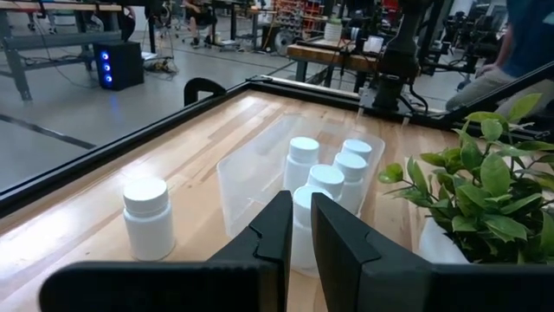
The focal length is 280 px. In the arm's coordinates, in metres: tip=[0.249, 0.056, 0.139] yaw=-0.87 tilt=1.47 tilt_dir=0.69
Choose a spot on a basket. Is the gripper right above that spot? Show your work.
Basket: pixel (259, 177)
Spot straight below the gripper: below the image
Offset right in the image ≈ -0.024 m
Offset up in the image ≈ 0.261 m
Image right, in the arm's axes = (cos(yaw), sin(yaw)) = (cos(-0.87), sin(-0.87)) = (0.645, -0.764)
Image up, in the arm's axes = (-sin(yaw), cos(yaw)) = (0.764, 0.645)
Move = offset right · image right + offset up · image up = -0.024 · (0.645, -0.764) + 0.261 · (0.764, 0.645) = (0.184, 0.187) m
New position = tip + move = (0.249, 0.056) + (0.184, 0.187) = (0.433, 0.243) m
Distance to move = √(0.184² + 0.187²) = 0.262 m
Lined up (within 0.02 m)? 0.262 ≥ 0.02, so no
